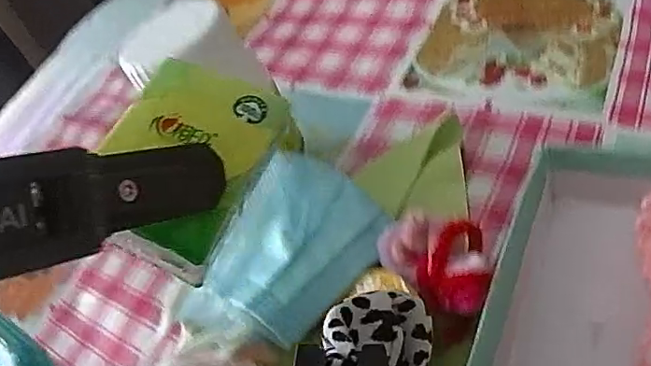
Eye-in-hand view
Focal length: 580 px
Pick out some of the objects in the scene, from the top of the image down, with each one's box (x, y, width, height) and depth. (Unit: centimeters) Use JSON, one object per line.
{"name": "green tissue pack", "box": [97, 59, 205, 225], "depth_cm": 16.6}
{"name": "blue face mask", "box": [180, 152, 210, 195], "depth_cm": 22.0}
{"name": "red hair tie", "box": [416, 219, 76, 98], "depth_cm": 18.7}

